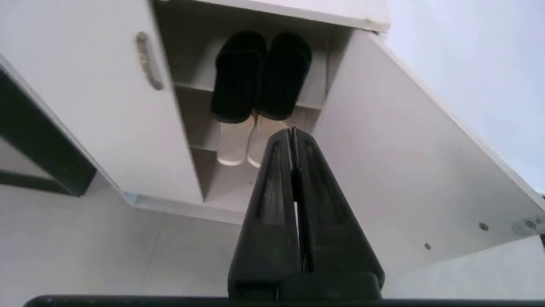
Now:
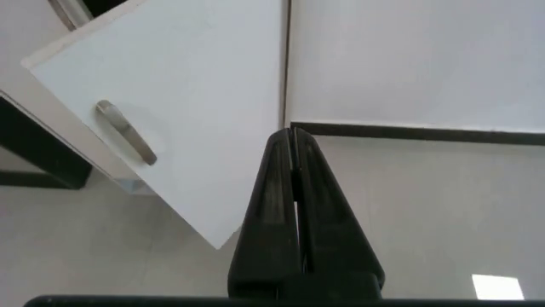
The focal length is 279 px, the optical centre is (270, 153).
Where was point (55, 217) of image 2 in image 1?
[53, 223]
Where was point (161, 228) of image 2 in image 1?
[163, 240]
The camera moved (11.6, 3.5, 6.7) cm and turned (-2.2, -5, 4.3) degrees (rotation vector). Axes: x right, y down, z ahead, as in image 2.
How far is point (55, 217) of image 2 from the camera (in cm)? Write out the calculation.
In image 1: (53, 223)
Lens distortion: small
With the camera's turn undone = (53, 223) rotated by (2.2, 5, -4.3) degrees = (96, 222)
Parallax in x = 96 - 55 = 41 px
Pixels from centre = 96 - 270 = -174 px
Depth = (focal length * move right - pixels from centre * move ahead) / parallax = (279 * 11.6 - (-174) * 6.7) / 41 = (3236.4 - (-1165.8)) / 41 = 4402.2 / 41 = 107.4 cm
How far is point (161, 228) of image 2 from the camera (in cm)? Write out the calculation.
In image 1: (163, 240)
Lens distortion: small
With the camera's turn undone = (163, 240) rotated by (2.2, 5, -4.3) degrees = (197, 233)
Parallax in x = 197 - 161 = 36 px
Pixels from centre = 197 - 270 = -73 px
Depth = (focal length * move right - pixels from centre * move ahead) / parallax = (279 * 11.6 - (-73) * 6.7) / 36 = (3236.4 - (-489.1)) / 36 = 3725.5 / 36 = 103.5 cm
